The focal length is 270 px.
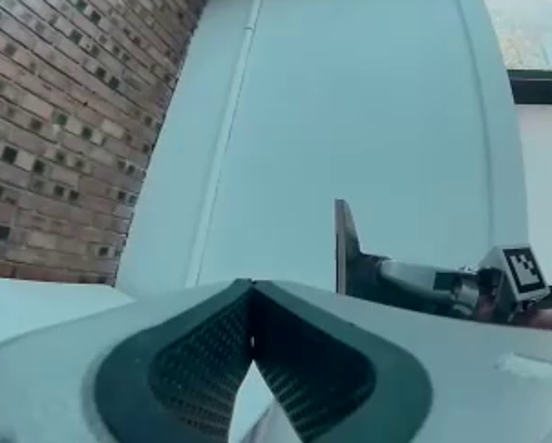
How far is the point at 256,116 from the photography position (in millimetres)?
985

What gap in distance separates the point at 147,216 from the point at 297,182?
64.6cm

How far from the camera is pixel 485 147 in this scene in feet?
2.268

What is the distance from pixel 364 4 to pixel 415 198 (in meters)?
0.820

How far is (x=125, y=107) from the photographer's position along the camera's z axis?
0.956 m

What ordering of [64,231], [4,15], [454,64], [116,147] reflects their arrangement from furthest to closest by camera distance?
[116,147] → [64,231] → [454,64] → [4,15]

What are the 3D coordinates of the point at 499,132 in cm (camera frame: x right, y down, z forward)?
(65.5, -21.4, 66.4)

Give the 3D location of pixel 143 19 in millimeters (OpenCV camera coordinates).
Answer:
(-579, -860, 898)

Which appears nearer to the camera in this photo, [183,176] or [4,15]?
[4,15]

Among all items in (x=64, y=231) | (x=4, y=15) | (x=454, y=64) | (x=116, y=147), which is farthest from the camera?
(x=116, y=147)

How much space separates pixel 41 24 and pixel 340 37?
110.2 centimetres

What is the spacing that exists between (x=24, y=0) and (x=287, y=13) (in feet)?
3.496

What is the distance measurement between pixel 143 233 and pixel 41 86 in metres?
0.680

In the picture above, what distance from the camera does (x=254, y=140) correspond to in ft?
3.186

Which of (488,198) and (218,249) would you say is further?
(218,249)

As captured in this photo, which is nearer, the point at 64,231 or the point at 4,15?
the point at 4,15

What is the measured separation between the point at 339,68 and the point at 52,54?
3.365 ft

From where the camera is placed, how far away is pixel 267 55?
101.3 cm

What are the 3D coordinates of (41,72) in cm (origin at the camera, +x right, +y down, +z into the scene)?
(-76.0, -43.6, 61.0)

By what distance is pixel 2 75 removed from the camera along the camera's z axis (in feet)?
1.658

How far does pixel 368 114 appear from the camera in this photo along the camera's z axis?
0.836 m

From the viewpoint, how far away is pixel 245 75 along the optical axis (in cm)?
103.8

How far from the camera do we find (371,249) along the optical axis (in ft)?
2.567
